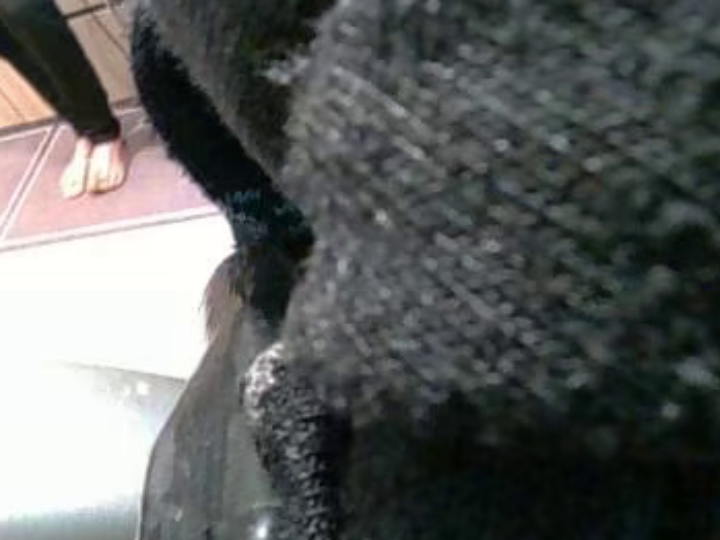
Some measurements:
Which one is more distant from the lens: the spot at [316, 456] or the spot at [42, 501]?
The spot at [42, 501].
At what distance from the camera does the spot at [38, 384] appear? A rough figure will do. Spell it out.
Twenty-seven centimetres.
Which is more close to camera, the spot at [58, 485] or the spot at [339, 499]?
The spot at [339, 499].
